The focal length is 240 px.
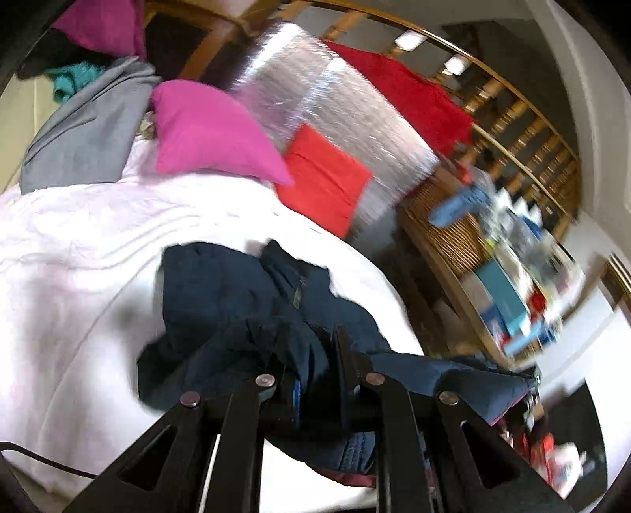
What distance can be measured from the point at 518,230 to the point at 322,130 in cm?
122.0

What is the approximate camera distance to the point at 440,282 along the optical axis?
86.9cm

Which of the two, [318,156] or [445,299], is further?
[445,299]

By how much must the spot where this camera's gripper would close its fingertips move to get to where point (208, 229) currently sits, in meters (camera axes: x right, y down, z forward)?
(-0.239, -0.127, 0.367)

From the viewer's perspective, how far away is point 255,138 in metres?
0.54

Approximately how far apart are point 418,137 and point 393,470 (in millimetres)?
1194

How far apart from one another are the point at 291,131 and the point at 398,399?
1.05m

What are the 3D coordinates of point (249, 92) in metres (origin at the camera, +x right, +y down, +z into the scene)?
(-0.266, -0.712, 0.749)

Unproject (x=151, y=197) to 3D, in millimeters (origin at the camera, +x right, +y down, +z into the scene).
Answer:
(-367, -165, 434)

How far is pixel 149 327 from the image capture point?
0.26 m

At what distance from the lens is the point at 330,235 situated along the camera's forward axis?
3.188 feet

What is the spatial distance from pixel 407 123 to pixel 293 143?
20.47 inches

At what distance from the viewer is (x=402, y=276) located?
4.528 feet

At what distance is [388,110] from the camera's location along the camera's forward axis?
2.772 feet

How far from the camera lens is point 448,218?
0.81 metres

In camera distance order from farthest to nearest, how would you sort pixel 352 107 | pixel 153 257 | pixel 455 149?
pixel 455 149
pixel 352 107
pixel 153 257

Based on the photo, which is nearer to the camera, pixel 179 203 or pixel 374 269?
pixel 179 203

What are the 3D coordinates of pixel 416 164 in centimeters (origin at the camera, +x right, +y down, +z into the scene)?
(48.5, -51.2, 101.8)

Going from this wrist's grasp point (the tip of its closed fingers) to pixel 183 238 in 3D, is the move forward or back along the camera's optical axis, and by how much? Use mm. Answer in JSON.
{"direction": "forward", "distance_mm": 288}

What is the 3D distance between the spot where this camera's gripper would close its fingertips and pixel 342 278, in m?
0.66

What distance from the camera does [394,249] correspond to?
1.40 metres

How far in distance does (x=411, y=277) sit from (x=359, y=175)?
0.66 m

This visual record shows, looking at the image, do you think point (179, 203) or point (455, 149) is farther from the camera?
point (455, 149)

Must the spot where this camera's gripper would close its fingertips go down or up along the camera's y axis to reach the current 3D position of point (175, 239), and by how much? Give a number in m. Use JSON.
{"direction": "up", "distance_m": 0.093}

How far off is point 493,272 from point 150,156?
4.131ft

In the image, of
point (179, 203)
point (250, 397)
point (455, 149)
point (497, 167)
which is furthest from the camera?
point (497, 167)

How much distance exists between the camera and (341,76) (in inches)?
29.10
